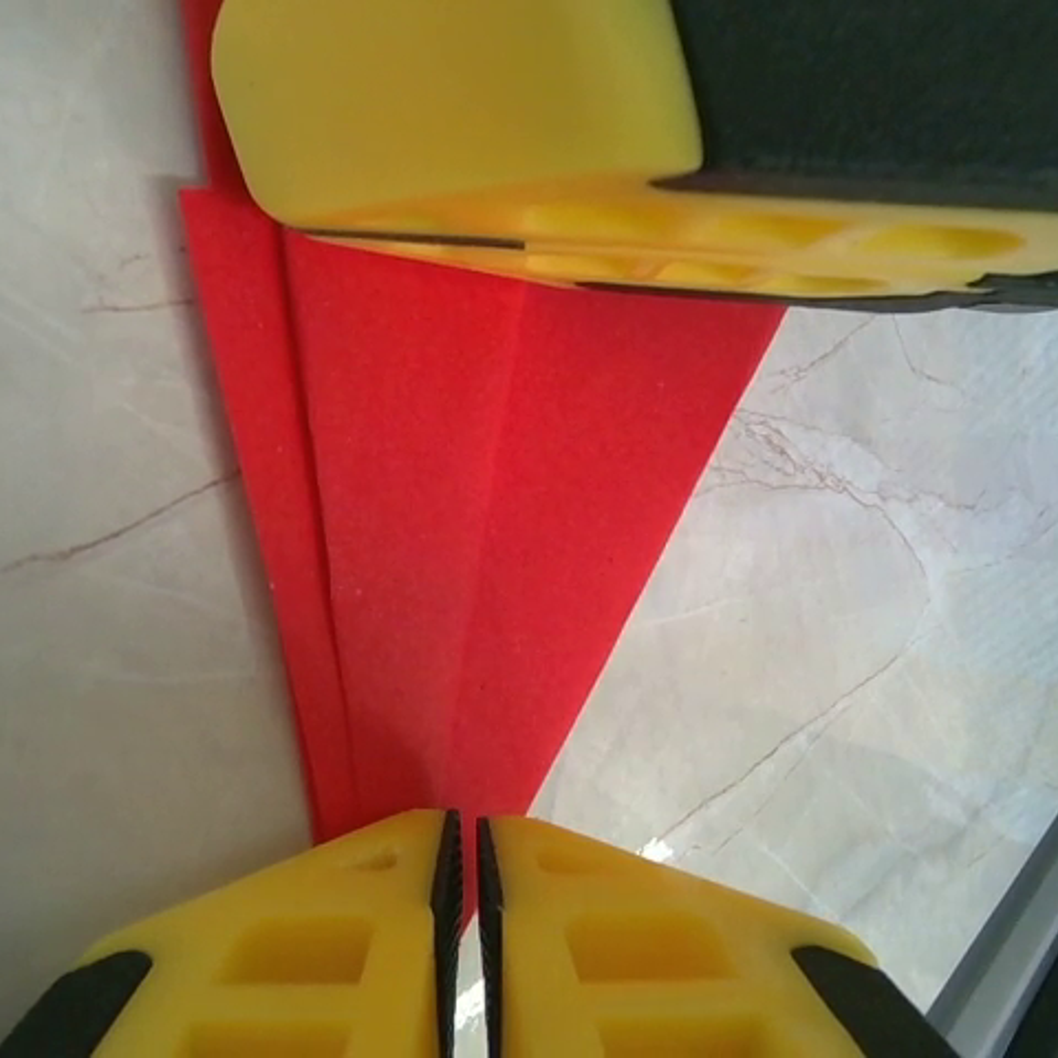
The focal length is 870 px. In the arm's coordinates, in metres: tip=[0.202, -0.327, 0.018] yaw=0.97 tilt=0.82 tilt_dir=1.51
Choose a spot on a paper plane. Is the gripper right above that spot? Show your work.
Paper plane: pixel (472, 554)
Spot straight below the gripper: (431, 842)
Error right in the image ≈ 0.004 m
Error up in the image ≈ 0.032 m
Image right, in the arm's axes = (cos(yaw), sin(yaw)) = (cos(0.97), sin(0.97)) = (0.565, 0.825)
Image up, in the arm's axes = (-sin(yaw), cos(yaw)) = (-0.825, 0.565)
Move = error right * image right + error up * image up = 0.004 * (0.565, 0.825) + 0.032 * (-0.825, 0.565) = (-0.024, 0.021) m
Goal = tip + move = (0.202, -0.327) + (-0.024, 0.021) = (0.178, -0.306) m
Length of the move = sqrt((-0.024)^2 + 0.021^2) = 0.032 m
Lined up (within 0.02 m)? 0.032 >= 0.02, so no
